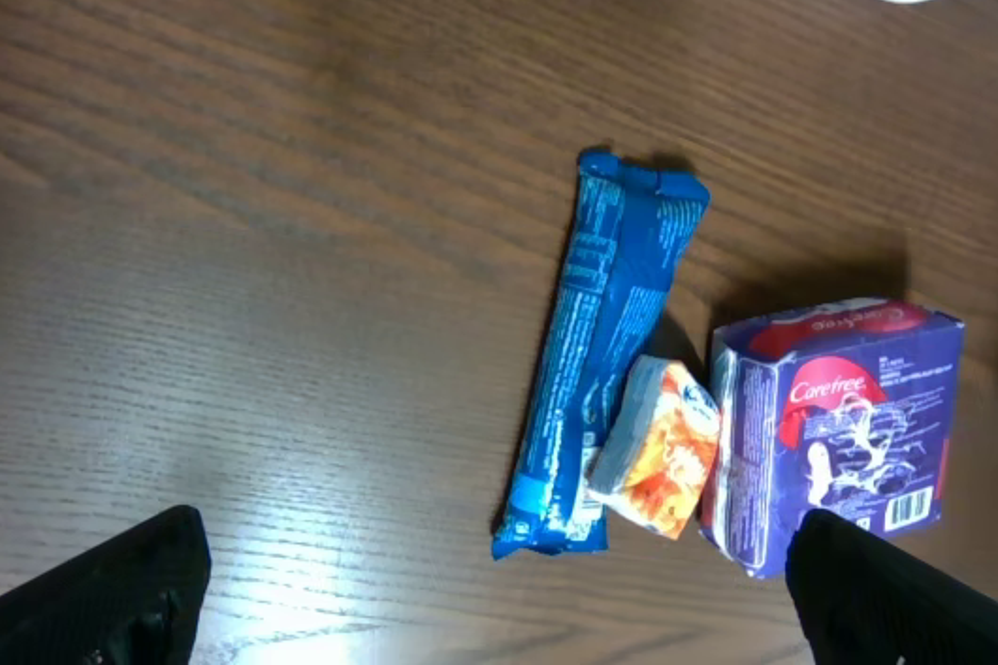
In this picture, the purple pack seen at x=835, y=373 is left of the gripper or right? Return JSON.
=> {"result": "right"}
Along the gripper's pointing direction, how far is the fingertip plane from the purple pack (cm)? Return JSON.
=> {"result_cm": 17.1}
